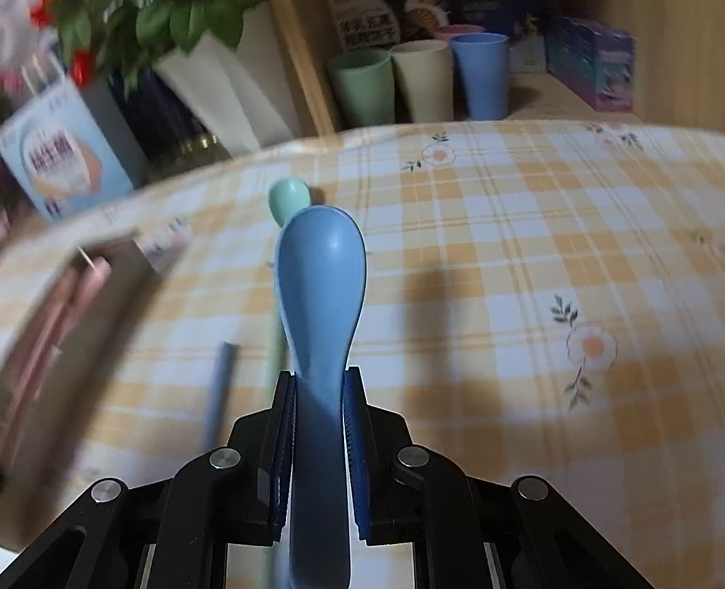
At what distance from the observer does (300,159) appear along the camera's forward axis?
14.78 inches

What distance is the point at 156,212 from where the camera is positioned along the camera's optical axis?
1.301 ft

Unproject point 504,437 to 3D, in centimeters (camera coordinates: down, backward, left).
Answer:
(6.4, -15.9, -6.6)

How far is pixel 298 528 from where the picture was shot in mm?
91

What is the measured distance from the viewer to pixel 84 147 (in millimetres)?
470

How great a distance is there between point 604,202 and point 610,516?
0.735ft

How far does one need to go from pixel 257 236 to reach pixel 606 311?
0.261 metres

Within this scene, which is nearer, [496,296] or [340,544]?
[340,544]

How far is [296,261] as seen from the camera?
15.2 cm

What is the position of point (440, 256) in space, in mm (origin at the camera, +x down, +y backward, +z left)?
(-25, -248, -51)

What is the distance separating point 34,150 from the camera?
18.03 inches

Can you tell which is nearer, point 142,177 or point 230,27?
point 230,27

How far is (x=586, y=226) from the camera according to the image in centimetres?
23.9

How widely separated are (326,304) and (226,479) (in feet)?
0.273

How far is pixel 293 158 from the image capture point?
38.1 cm

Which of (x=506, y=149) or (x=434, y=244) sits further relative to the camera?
(x=506, y=149)

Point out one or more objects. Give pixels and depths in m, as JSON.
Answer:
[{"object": "blue spoon", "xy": [320, 303], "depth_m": 0.144}]

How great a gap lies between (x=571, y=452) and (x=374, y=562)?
0.097m
